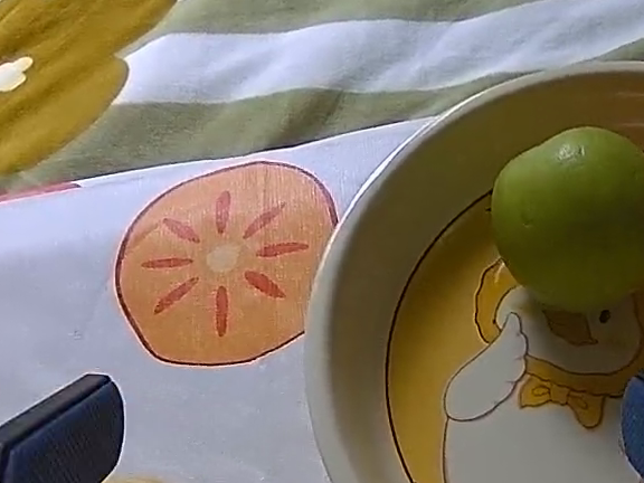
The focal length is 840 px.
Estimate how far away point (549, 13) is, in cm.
60.8
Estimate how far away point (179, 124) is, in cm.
55.8
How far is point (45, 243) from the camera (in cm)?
29.7
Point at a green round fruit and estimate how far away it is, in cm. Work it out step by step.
Pixel: (581, 212)
Edges: (543, 144), (621, 299)
Apparent size = sqrt((621 - 543)^2 + (299 - 144)^2) = 174 px
Actual size: about 5.0 cm
Depth = focal length * actual size / apparent size = 840 * 5.0 / 174 = 24.1 cm
